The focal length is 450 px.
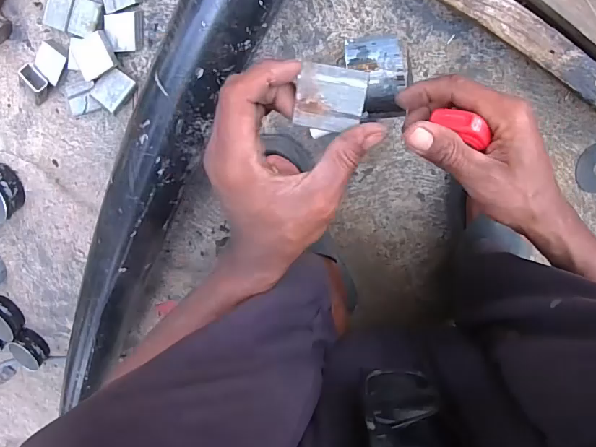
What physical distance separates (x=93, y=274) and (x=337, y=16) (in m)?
0.349

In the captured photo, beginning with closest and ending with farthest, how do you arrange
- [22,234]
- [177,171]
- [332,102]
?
[332,102] < [177,171] < [22,234]

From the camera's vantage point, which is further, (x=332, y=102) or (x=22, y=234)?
(x=22, y=234)

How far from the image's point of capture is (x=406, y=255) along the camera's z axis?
49.2cm

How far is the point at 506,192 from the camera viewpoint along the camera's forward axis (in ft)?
0.807

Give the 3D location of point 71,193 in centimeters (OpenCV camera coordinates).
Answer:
(-28.4, -3.2, 50.7)

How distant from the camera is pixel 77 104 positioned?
0.426m

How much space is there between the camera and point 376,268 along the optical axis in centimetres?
50.9

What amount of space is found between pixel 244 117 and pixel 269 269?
0.342 feet

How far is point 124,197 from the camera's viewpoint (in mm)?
360

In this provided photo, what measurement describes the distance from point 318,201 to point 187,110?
128mm

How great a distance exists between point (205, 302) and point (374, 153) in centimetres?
23.1

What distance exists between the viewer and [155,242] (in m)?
0.399

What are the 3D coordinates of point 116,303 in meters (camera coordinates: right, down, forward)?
(-0.190, 0.086, 0.434)

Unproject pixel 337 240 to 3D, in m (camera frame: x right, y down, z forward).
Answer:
(0.043, 0.019, 0.494)

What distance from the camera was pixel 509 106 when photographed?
0.791ft

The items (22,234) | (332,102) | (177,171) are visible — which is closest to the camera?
(332,102)

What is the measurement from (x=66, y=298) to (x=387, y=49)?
55.8cm

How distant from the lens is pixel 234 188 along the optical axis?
0.254m

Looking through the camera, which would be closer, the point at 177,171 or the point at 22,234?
the point at 177,171

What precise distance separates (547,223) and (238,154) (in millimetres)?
199

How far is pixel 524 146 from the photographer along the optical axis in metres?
0.240

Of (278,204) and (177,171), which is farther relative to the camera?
(177,171)
